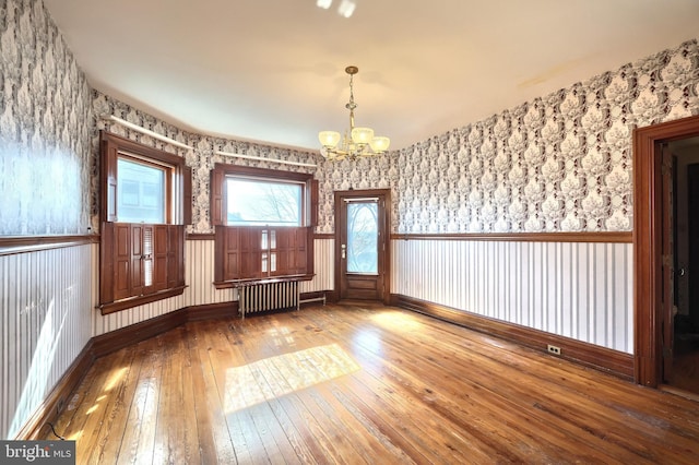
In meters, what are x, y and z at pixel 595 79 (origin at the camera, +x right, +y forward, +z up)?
(2.29, 2.87, 1.43)

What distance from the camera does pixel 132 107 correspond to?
357cm

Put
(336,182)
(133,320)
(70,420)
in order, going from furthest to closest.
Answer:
(336,182), (133,320), (70,420)

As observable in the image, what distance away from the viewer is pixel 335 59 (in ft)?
8.45

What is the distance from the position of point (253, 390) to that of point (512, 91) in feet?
12.2

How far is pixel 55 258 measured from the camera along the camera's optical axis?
83.2 inches

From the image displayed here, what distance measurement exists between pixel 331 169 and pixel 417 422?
4372 mm

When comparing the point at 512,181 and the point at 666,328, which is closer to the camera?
the point at 666,328

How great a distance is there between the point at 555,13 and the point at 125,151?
420cm

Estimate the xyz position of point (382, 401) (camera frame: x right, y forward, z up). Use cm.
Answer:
(25, 229, -125)

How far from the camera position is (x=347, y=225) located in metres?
5.64

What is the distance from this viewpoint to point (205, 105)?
3.50 m

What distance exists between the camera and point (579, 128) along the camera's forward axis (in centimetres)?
299

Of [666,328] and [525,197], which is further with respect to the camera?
[525,197]

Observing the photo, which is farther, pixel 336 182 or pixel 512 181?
pixel 336 182

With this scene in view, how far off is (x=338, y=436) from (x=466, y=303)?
286 centimetres

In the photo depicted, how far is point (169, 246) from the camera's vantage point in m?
4.12

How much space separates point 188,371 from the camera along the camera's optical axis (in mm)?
2799

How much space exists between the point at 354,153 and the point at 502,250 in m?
2.18

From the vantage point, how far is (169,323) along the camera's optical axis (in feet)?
13.4

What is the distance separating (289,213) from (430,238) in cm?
243

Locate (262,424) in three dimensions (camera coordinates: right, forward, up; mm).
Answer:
(-568, 2023, -1255)

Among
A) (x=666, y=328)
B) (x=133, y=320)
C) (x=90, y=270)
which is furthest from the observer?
(x=133, y=320)
